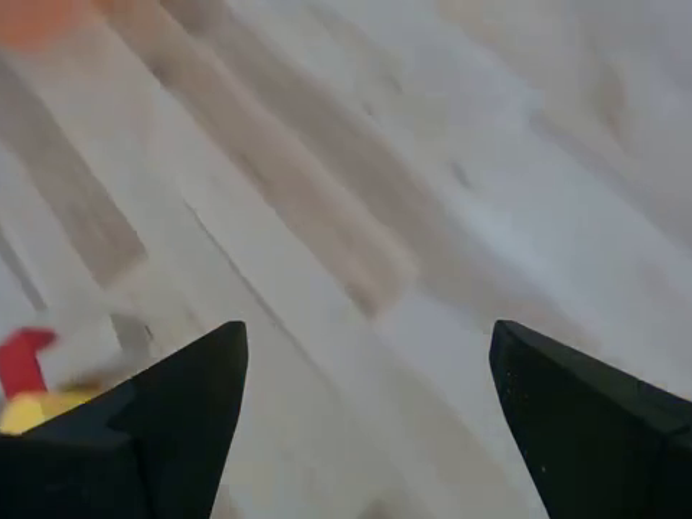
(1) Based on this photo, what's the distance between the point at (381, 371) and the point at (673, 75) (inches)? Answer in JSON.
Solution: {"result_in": 9.6}
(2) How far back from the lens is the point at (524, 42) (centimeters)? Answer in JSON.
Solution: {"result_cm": 30.7}
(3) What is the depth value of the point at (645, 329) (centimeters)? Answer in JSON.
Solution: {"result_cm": 25.3}
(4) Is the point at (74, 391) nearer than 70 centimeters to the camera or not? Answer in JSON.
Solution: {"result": true}
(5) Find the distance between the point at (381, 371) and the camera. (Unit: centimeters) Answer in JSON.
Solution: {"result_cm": 27.8}
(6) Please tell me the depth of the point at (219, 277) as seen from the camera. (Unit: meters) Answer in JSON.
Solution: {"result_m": 0.316}
